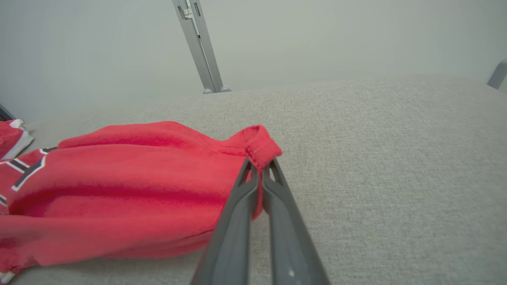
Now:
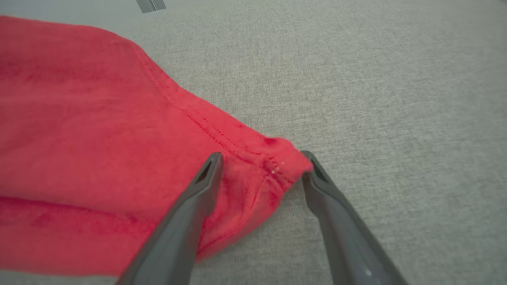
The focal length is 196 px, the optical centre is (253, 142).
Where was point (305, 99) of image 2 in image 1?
[348, 220]
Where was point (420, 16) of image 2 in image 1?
[453, 137]
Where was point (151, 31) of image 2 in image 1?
[218, 123]
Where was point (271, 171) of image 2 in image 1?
moved
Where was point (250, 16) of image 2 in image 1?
[299, 120]
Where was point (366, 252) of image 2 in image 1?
on the gripper
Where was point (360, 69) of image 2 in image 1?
[396, 194]
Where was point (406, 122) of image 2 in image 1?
[437, 258]
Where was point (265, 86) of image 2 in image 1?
[313, 200]
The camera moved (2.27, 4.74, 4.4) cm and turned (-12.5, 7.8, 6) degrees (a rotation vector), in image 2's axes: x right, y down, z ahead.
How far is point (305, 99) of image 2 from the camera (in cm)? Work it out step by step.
In image 1: (348, 220)
Lens distortion: small
Without the rotation = (348, 220) rotated by (12.5, -7.8, -6) degrees = (318, 163)
Parallax in y = 163 − 99 = 64 px
Pixels from centre = 163 − 142 = 21 px
Depth = (focal length × move down − pixels from centre × move ahead) / parallax = (196 × 4.74 − 21 × 4.4) / 64 = (929.04 − 92.4) / 64 = 836.64 / 64 = 13.1 cm
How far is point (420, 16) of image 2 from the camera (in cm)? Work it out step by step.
In image 1: (453, 137)
Lens distortion: too large to triangulate
Depth by eye ≈ 17.7 cm
